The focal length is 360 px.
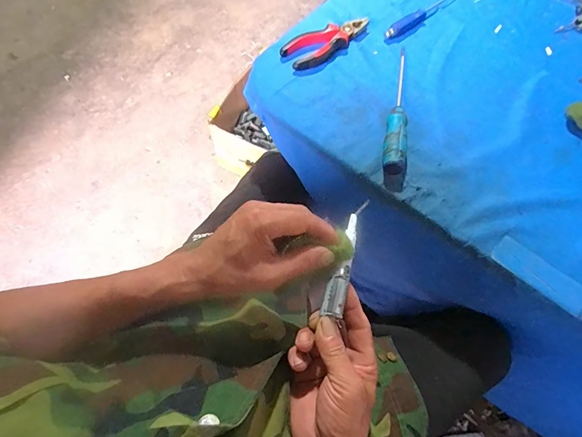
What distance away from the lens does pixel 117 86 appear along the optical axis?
134.8 cm

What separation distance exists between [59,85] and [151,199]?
63.2cm

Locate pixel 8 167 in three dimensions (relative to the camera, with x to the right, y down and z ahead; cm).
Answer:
(-89.6, -16.2, 117.9)

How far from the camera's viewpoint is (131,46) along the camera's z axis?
1452 millimetres

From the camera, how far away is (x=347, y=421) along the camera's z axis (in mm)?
291

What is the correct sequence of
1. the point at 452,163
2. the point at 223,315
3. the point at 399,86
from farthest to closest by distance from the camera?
the point at 399,86, the point at 452,163, the point at 223,315

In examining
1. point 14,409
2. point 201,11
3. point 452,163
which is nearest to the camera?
point 14,409

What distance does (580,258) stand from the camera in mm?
427

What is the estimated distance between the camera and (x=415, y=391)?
1.526 ft

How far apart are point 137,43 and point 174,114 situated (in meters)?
0.39

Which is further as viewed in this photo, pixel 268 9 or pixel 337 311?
pixel 268 9

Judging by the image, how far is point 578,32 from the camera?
61.8cm

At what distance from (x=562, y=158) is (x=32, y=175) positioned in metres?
1.38

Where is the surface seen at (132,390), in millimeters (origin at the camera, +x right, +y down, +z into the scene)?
(-128, 139, 289)

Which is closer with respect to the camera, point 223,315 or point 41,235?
point 223,315

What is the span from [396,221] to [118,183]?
967 millimetres

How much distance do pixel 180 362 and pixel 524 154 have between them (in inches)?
20.13

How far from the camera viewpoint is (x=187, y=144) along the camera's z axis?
125.8cm

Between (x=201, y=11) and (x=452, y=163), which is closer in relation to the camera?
(x=452, y=163)

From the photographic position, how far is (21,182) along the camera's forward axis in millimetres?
1157

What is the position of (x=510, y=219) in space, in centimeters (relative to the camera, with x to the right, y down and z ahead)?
(28.1, 0.1, 44.9)

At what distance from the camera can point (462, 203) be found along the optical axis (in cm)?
45.7

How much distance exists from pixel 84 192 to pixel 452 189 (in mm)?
1100
